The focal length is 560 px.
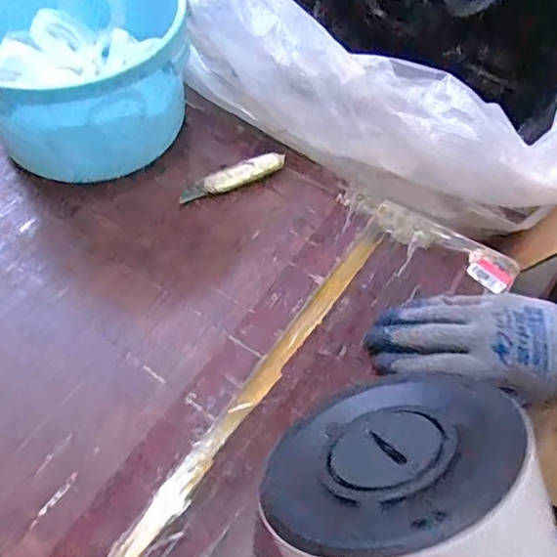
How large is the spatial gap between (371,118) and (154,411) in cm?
31.7

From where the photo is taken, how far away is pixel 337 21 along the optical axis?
0.769m

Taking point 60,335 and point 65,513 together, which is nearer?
point 65,513

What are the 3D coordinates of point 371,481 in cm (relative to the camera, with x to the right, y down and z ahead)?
(4.4, 9.5, 25.9)

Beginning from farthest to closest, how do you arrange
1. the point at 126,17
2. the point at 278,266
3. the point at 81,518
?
the point at 126,17 → the point at 278,266 → the point at 81,518

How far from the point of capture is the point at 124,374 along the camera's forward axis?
428 millimetres

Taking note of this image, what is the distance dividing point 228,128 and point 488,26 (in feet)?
1.281

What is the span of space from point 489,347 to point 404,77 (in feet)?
0.913

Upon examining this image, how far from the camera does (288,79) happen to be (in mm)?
522

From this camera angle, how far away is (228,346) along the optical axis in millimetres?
444

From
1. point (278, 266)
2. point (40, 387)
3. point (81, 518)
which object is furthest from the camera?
point (278, 266)

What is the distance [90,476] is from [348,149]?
1.185 ft

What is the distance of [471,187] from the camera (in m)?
0.525

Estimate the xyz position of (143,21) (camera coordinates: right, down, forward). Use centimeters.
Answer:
(-14.3, -27.2, 58.9)

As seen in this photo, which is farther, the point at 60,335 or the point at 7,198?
the point at 7,198

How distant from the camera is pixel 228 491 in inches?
14.94

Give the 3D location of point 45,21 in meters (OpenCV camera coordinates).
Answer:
(-0.227, -0.251, 0.541)

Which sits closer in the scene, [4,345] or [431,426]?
[431,426]

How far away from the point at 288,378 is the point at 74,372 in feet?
0.542

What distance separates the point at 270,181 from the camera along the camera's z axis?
0.543 metres

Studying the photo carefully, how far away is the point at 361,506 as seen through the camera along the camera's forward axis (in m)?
0.247

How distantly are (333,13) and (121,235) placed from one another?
0.467 meters

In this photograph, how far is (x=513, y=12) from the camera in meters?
0.717
